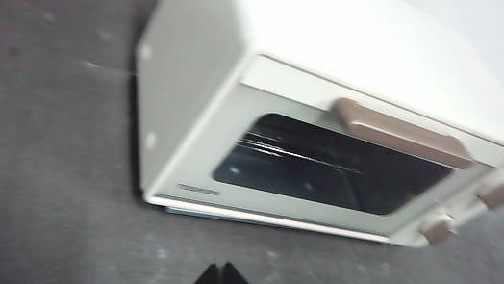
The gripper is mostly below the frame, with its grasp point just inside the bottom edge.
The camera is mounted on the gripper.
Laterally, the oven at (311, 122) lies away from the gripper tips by 6.5cm right.
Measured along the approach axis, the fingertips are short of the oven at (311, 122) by 21.1cm.
